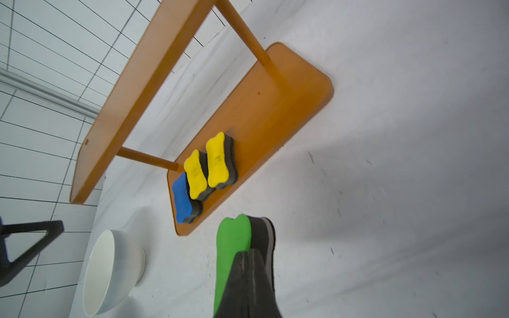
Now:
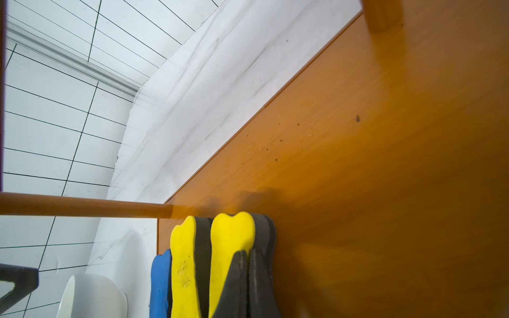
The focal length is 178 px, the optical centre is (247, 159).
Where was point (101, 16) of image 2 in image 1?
[103, 66]
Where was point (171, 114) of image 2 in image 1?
[163, 123]
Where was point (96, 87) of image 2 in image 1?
[83, 121]
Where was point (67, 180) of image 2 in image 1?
[57, 201]
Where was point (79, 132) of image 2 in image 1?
[69, 159]
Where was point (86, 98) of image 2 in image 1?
[75, 130]
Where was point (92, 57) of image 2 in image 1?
[83, 97]
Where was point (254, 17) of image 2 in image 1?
[214, 61]
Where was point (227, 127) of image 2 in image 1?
[206, 115]
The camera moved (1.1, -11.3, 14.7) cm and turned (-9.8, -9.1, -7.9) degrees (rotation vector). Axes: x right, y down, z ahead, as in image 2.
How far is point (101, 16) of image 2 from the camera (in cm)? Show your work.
Match in image 1: (103, 66)
Lens distortion: small, but non-square pixels can throw off triangulation
Depth ≈ 36.8 cm
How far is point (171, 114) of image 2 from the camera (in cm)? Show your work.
Match in image 1: (163, 123)
Lens distortion: small
Without the rotation = (163, 123) rotated by (9.8, 9.1, 7.9) degrees = (200, 84)
Parallax in y = 84 - 114 = -30 px
Pixels from centre = 84 - 159 = -75 px
Depth = (focal length * move down - pixels from centre * move ahead) / parallax = (178 * (-11.3) - (-75) * 14.7) / (-30) = (-2011.4 - (-1102.5)) / (-30) = -908.9 / (-30) = 30.3 cm
